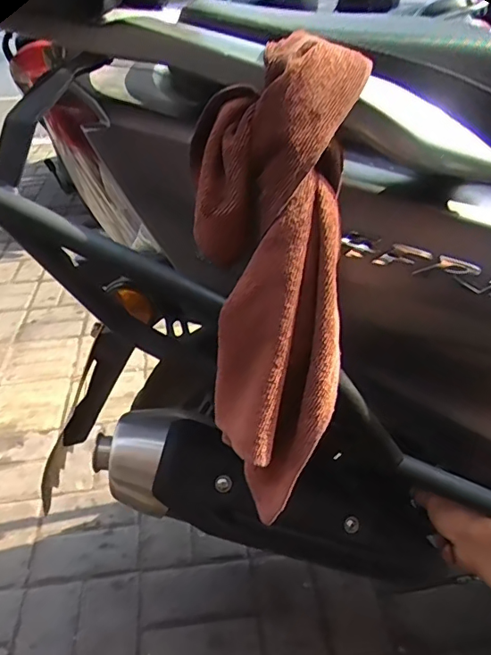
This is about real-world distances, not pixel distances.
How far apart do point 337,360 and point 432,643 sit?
70.6 centimetres

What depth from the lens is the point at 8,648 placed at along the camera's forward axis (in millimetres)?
827

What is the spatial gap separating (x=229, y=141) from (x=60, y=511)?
940mm

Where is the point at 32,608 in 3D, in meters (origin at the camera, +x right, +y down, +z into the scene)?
(-0.365, 0.481, 0.875)

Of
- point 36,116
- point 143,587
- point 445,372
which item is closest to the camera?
point 36,116

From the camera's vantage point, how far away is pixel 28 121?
38.3cm

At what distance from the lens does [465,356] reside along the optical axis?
17.27 inches

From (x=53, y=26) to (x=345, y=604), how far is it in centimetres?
90.2

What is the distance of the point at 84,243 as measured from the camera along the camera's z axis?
1.269 feet

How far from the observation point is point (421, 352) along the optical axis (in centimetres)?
44.9

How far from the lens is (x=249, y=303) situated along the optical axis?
363 millimetres

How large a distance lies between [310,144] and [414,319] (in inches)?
6.98

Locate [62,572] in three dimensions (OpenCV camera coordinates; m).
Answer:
(-0.337, 0.451, 0.939)

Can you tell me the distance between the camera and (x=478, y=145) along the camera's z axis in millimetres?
378

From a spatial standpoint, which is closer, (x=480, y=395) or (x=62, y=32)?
(x=62, y=32)

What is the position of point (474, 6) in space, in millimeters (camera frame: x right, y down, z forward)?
(889, -1246, 1981)

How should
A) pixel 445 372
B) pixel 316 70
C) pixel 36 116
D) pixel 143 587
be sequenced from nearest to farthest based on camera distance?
pixel 316 70
pixel 36 116
pixel 445 372
pixel 143 587

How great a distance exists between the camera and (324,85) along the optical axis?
0.330m

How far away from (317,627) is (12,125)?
842 millimetres

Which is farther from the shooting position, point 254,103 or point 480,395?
point 480,395

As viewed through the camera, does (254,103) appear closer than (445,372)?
Yes

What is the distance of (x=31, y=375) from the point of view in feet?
4.763

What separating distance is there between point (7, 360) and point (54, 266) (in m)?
1.236
